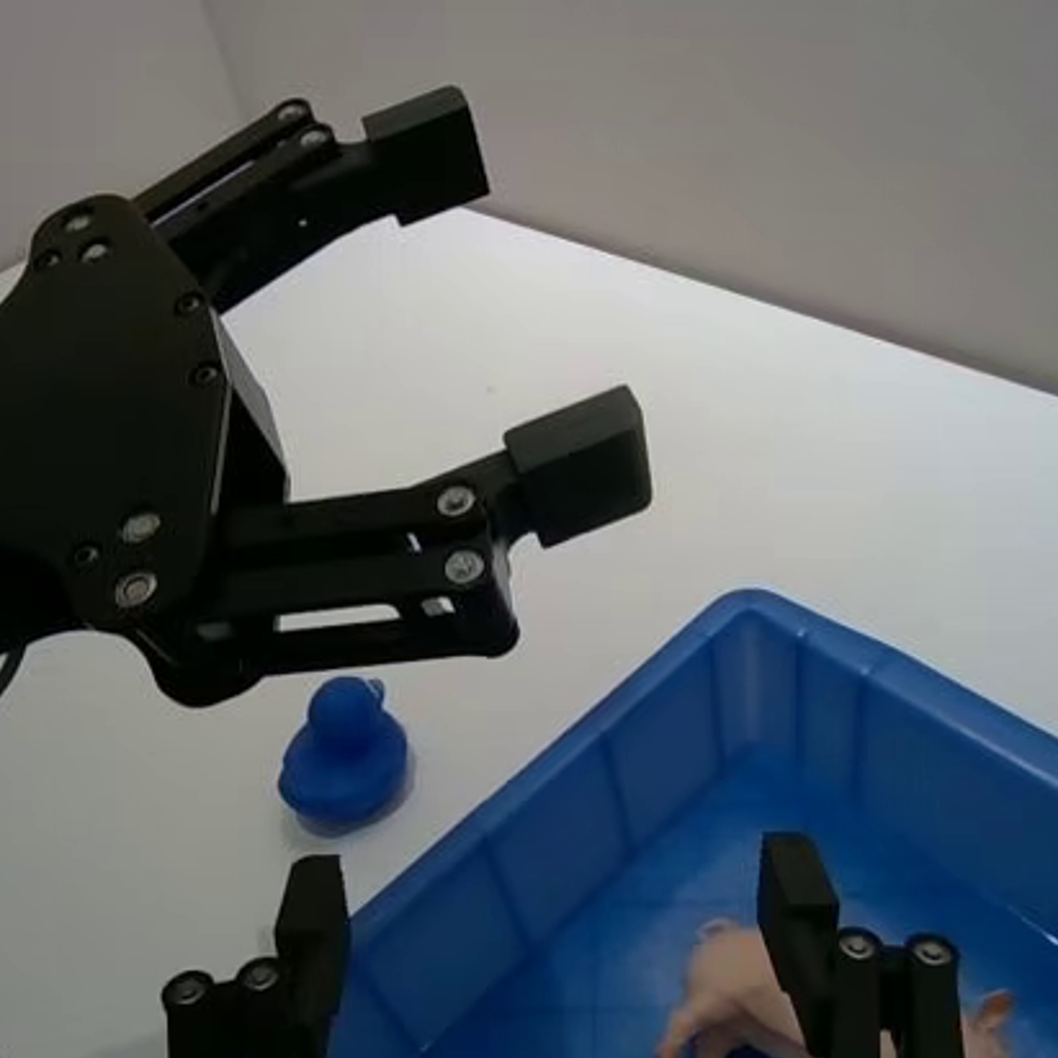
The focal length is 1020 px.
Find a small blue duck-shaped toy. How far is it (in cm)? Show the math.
Position in the image: (341, 755)
Edges: (284, 756), (410, 756)
Apparent span = 410 - 284 = 126 px
Real span ≈ 4.6 cm
Distance from the camera = focal length * real span / apparent span = 1020 * 4.6 / 126 = 37.2 cm
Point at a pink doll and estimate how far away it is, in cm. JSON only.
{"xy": [732, 987], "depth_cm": 28.2}
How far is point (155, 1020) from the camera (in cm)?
34.1
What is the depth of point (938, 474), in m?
0.445
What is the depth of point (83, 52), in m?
0.766
